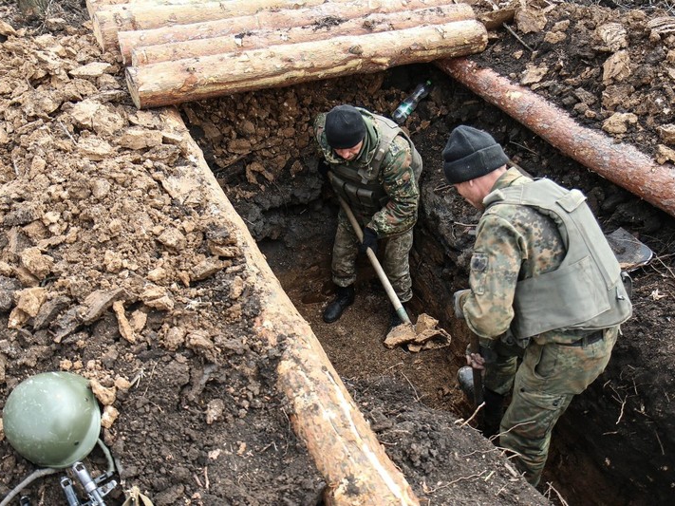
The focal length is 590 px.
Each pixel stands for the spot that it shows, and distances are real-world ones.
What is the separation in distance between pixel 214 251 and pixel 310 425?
46.7 inches

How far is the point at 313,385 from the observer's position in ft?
8.93

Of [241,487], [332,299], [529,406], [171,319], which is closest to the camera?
[241,487]

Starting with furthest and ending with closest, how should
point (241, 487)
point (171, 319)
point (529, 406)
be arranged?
point (529, 406) → point (171, 319) → point (241, 487)

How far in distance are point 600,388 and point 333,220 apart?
2.84m

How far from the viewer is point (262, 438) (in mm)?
2646

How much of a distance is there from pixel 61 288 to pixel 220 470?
4.19 feet

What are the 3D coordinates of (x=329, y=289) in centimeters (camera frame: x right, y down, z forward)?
(-8, 37, 601)

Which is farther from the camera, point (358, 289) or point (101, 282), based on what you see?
point (358, 289)

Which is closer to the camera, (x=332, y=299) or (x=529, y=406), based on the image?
(x=529, y=406)

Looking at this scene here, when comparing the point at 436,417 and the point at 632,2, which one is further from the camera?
the point at 632,2

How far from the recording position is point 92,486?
2276 millimetres

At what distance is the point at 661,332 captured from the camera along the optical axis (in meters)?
3.56

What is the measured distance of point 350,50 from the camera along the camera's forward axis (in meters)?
4.53

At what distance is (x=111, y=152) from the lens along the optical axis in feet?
12.0

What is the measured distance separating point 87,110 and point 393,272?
284 centimetres

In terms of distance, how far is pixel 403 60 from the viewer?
481 centimetres

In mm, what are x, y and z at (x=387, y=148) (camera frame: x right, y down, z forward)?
(380, -790, 4466)

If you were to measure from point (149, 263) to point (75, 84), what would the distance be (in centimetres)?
173

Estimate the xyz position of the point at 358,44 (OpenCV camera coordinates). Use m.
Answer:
(0.16, -1.62, 4.57)

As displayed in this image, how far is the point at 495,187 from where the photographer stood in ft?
10.2

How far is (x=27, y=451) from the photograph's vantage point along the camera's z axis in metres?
2.26

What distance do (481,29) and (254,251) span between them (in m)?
2.96
